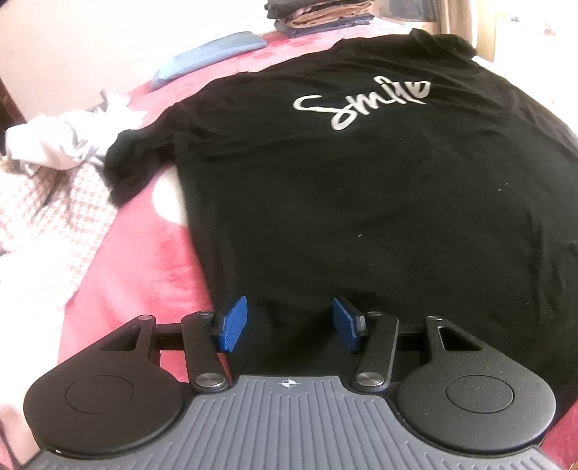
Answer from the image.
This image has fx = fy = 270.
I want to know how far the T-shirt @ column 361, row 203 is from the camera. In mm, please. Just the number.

188

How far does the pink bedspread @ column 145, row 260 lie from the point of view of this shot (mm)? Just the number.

197

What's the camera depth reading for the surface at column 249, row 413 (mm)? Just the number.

52

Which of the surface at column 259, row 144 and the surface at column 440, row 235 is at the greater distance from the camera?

surface at column 259, row 144

